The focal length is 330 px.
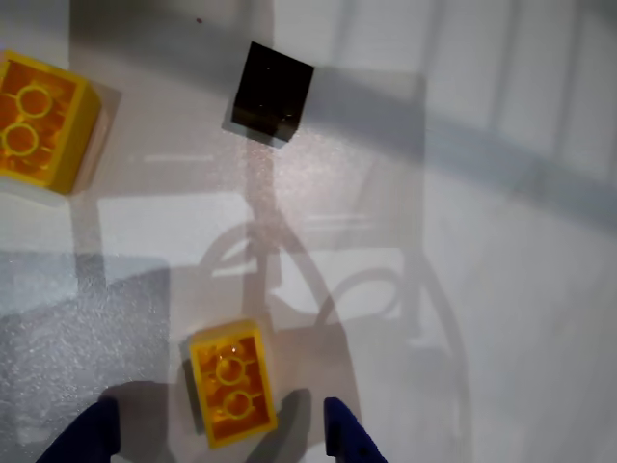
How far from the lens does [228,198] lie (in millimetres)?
108

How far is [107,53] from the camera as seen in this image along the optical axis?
10.0cm

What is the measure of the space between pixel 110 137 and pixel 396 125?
0.095 metres

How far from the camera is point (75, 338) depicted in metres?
0.098

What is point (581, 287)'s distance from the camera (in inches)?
5.61

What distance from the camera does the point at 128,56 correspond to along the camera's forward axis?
101mm

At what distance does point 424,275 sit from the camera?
0.125m

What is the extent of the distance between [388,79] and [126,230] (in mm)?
103

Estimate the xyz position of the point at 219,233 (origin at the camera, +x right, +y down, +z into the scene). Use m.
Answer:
(-0.028, -0.001, 0.107)

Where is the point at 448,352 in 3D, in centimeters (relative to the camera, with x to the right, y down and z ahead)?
(5.4, 4.4, 12.7)

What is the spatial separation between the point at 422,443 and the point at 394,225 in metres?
0.081

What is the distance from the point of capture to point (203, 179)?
106 mm

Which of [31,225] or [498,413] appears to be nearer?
[31,225]

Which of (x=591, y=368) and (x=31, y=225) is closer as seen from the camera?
(x=31, y=225)

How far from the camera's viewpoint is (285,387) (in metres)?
0.112

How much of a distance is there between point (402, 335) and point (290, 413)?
1.87 inches

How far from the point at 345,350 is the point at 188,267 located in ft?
0.197

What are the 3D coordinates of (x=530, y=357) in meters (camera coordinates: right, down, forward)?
(0.091, 0.049, 0.136)

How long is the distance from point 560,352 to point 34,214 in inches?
7.75

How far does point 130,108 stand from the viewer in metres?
0.101
